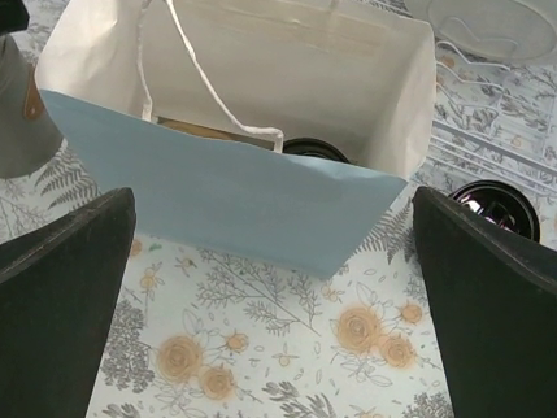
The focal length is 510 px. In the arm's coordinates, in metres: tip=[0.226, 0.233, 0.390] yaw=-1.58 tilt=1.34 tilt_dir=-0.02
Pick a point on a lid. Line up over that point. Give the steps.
Lid: at (494, 200)
Where the gripper would land: (256, 333)
Error right in the picture ≈ 0.218 m
Error up in the picture ≈ 0.112 m
Picture right, in the arm's axes = (cos(yaw), sin(yaw)) = (cos(-1.58), sin(-1.58)) = (-0.009, -1.000)
Picture up, in the arm's axes = (-sin(yaw), cos(yaw)) = (1.000, -0.009)
Move = error right × picture right + error up × picture up = 0.218 × (-0.009, -1.000) + 0.112 × (1.000, -0.009) = (0.110, -0.219) m
Target = tip + move = (0.226, 0.233) + (0.110, -0.219) = (0.336, 0.014) m
Distance to move = √(0.110² + (-0.219)²) = 0.245 m
Lined up to begin with (within 0.02 m)? 0.245 ≥ 0.02, so no
